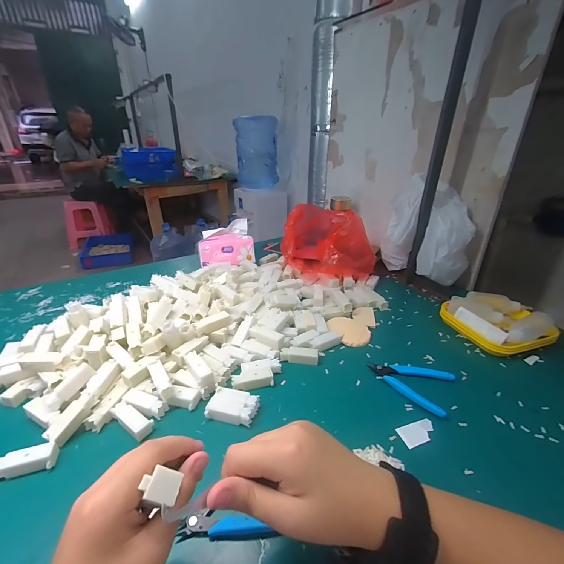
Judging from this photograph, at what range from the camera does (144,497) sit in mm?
188

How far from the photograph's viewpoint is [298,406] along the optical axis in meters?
0.418

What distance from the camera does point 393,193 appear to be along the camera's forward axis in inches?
32.06

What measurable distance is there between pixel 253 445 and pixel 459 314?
19.02 inches

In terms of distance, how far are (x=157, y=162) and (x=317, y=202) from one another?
1.600 metres

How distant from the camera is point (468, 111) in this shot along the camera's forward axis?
24.75 inches

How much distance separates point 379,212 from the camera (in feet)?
2.889

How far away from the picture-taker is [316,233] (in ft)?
2.739

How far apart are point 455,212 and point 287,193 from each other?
4.231ft

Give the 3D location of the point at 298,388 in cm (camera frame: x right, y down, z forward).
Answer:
(2.4, 15.9, 44.5)

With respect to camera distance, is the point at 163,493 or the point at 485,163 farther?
the point at 485,163

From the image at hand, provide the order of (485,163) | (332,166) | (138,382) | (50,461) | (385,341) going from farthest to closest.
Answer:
(332,166)
(485,163)
(385,341)
(138,382)
(50,461)

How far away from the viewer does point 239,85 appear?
203.8 centimetres

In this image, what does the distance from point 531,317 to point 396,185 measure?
445mm

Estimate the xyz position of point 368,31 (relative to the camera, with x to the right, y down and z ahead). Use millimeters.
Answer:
(224, -646, 772)

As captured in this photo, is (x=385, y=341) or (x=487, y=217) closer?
(x=385, y=341)

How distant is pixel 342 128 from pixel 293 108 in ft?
2.692

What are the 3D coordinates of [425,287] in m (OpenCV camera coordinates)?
(0.334, 0.014, 0.698)

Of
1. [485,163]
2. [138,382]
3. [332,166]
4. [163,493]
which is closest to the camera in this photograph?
[163,493]

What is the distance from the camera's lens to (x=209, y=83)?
2324 mm

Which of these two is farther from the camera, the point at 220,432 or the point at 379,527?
the point at 220,432

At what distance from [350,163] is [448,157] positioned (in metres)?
0.317

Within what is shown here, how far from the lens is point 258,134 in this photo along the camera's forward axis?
1.624 meters
